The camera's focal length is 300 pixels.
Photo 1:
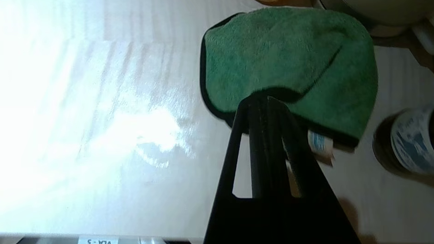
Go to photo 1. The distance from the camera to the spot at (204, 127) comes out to 31 centimeters.
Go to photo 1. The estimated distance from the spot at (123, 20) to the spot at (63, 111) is 12 centimeters.
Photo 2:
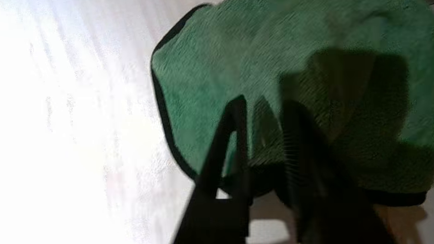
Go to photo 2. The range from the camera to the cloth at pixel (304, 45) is 15 centimeters.
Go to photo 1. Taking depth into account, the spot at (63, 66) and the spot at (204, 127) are 16 centimeters apart.
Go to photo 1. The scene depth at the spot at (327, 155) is 30 centimeters.
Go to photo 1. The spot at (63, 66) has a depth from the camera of 32 centimeters.
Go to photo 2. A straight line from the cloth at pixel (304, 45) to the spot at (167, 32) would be 10 centimeters long.
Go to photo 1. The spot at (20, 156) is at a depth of 31 centimeters.
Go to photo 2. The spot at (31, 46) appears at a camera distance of 22 centimeters.
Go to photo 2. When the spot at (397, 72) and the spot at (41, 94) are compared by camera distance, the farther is the spot at (41, 94).
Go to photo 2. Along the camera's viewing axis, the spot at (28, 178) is 23 centimeters out.
